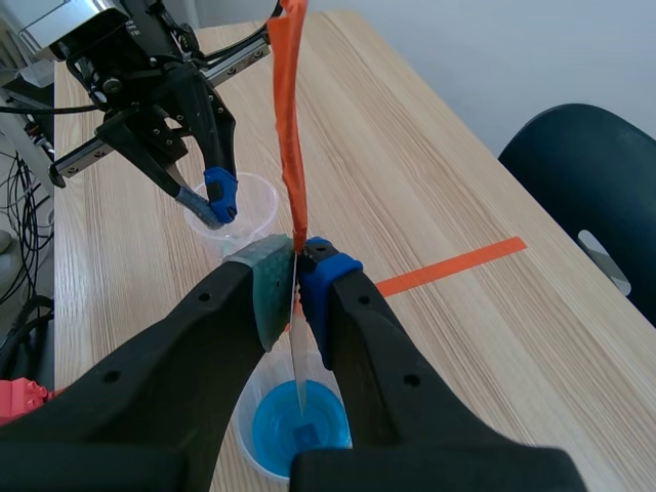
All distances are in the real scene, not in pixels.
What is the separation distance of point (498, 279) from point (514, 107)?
59.0 centimetres

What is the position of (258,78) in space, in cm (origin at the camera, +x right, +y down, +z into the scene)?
(-13.2, -28.9, 69.8)

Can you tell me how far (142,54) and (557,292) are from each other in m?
0.460

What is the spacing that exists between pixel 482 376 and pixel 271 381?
20.9cm

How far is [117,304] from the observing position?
0.436 metres

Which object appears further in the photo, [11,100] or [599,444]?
[11,100]

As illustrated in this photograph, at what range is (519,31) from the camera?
0.784 metres

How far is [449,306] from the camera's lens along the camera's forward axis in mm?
441

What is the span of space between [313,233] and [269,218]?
0.105 metres

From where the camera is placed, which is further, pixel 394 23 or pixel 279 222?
pixel 394 23

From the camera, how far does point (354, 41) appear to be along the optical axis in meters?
0.781

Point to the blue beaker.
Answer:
(294,426)

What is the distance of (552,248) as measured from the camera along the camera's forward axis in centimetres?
49.1

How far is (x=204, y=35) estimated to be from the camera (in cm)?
78.8

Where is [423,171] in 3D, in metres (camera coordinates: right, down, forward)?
(0.126, -0.102, 0.567)

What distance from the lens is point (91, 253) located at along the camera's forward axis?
1.555ft

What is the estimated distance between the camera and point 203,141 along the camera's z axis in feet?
0.774

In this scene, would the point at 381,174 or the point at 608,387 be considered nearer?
the point at 608,387
